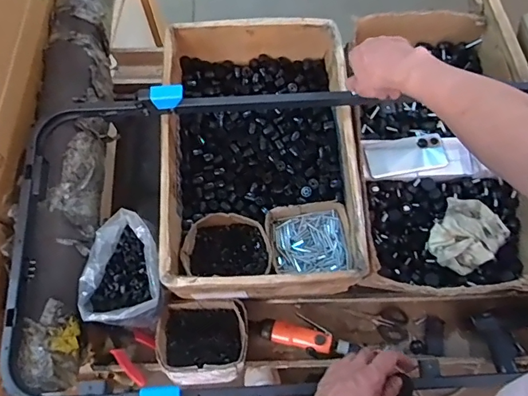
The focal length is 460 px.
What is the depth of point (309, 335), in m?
0.879
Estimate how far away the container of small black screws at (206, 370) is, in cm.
86.4
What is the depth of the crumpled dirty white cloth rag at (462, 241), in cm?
86.5
